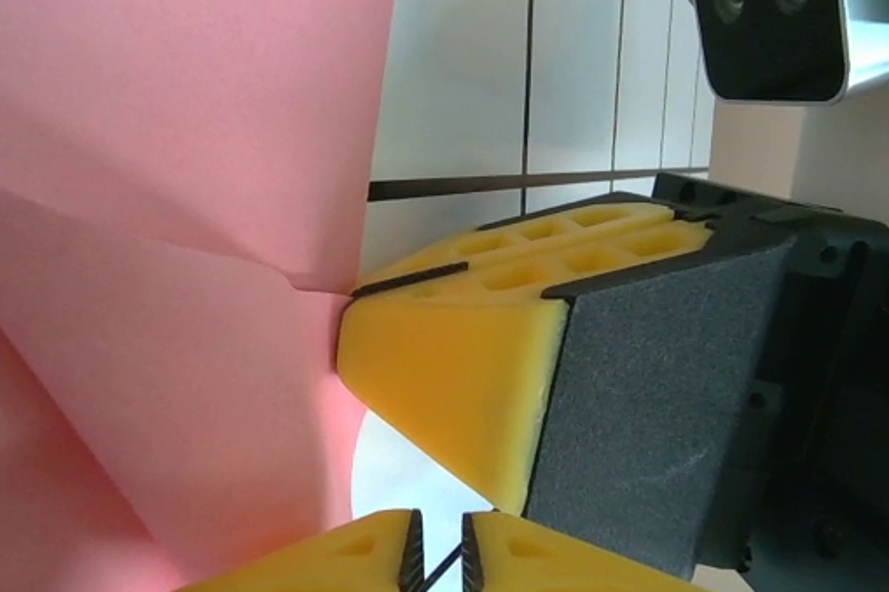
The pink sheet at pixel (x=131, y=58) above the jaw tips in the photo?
Yes.

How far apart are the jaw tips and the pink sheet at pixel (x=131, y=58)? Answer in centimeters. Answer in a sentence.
The gap between the jaw tips and the pink sheet at pixel (x=131, y=58) is about 7 centimeters.

